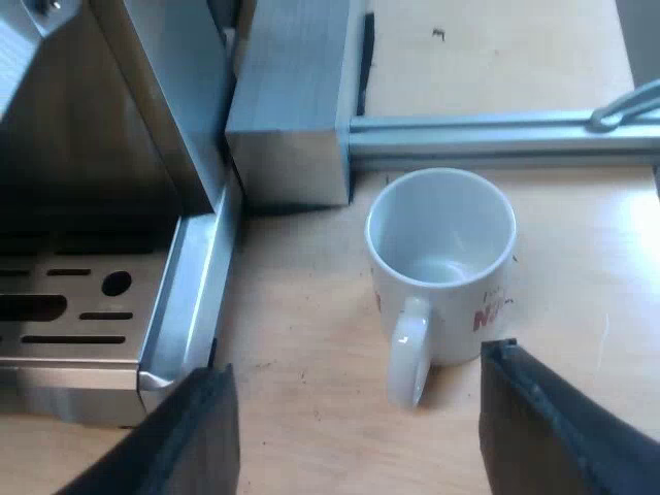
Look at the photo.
Question: Is it the spot at pixel column 572, row 256 or the spot at pixel column 230, row 461 that's farther from the camera?
A. the spot at pixel column 572, row 256
B. the spot at pixel column 230, row 461
Answer: A

Question: Need depth of the rail near column 495, row 134 from the camera.
A. 459 millimeters
B. 270 millimeters
Answer: A

Question: Has the spot at pixel column 439, row 152 got more than 900 millimeters of space between it and the camera?
A. No
B. Yes
Answer: A

Question: Quick one: depth of the white mug near column 443, row 258?
A. 689 millimeters
B. 141 millimeters
C. 239 millimeters
D. 406 millimeters
Answer: D

Question: what is distance of the spot at pixel column 188, row 292 to the camera
A. 389 millimeters
B. 843 millimeters
C. 180 millimeters
Answer: A

